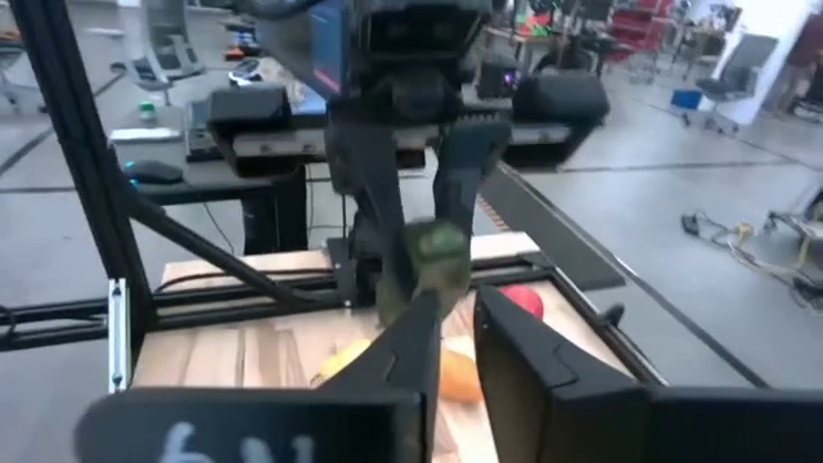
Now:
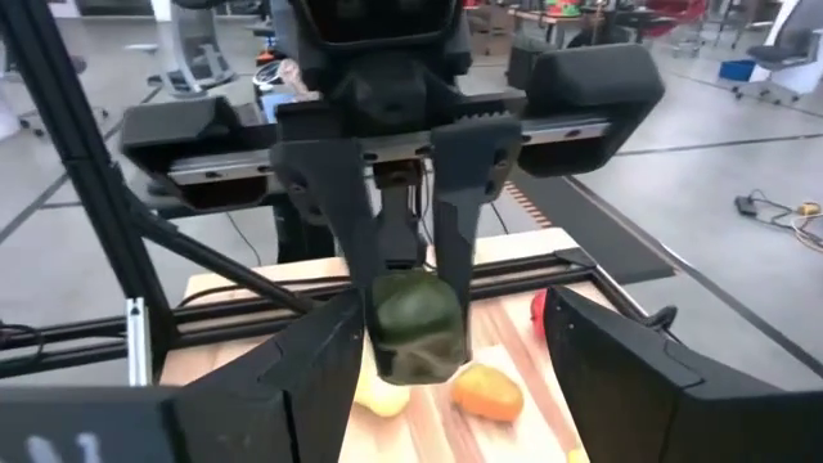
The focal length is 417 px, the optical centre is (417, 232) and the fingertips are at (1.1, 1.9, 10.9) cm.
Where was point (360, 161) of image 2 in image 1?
[392, 144]
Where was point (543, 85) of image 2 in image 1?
[526, 100]
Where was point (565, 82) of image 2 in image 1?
[542, 99]
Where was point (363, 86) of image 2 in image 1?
[398, 89]
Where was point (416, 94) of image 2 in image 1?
[437, 97]
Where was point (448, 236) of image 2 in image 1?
[453, 205]
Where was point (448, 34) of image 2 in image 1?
[461, 53]
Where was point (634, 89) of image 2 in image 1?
[591, 108]
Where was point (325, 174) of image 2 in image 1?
[365, 152]
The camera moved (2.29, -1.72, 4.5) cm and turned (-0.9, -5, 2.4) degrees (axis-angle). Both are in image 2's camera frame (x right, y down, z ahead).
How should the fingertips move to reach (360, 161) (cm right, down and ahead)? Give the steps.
Same point in image 1: (392, 144)
Lens distortion: small
Without the rotation = (392, 144) rotated by (0.9, 5, -2.4) degrees = (425, 138)
Shift in x = 425 - 360 = 65 px
Pixels from centre = 425 - 417 = 8 px
Depth = (focal length · move right - pixels from centre · move ahead) / shift = (417 · 2.29 - 8 · 4.5) / 65 = (954.93 - 36) / 65 = 918.93 / 65 = 14.1 cm
Right of the camera = (x - centre x) · depth / focal length = (360 - 417) · 14.1 / 417 = -1.9 cm
Down from the camera = (y - centre y) · depth / focal length = (161 - 232) · 14.1 / 417 = -2.4 cm
Offset = (right, down, depth) - fingertips = (-1.9, -2.4, 14.1) - (1.1, 1.9, 10.9) = (-3.0, -4.3, 3.2) cm
Is that point where the fingertips would close? no
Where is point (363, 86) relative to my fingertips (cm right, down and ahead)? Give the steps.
Same point in image 1: (398, 89)
Lens distortion: small
Without the rotation = (398, 89) rotated by (0.9, 5, -2.4) degrees = (428, 82)
Shift in x = 428 - 363 = 65 px
Pixels from centre = 428 - 417 = 11 px
Depth = (focal length · move right - pixels from centre · move ahead) / shift = (417 · 2.29 - 11 · 4.5) / 65 = (954.93 - 49.5) / 65 = 905.43 / 65 = 13.9 cm
Right of the camera = (x - centre x) · depth / focal length = (363 - 417) · 13.9 / 417 = -1.8 cm
Down from the camera = (y - centre y) · depth / focal length = (86 - 232) · 13.9 / 417 = -4.9 cm
Offset = (right, down, depth) - fingertips = (-1.8, -4.9, 13.9) - (1.1, 1.9, 10.9) = (-2.9, -6.8, 3.0) cm
Is that point where the fingertips would close? no
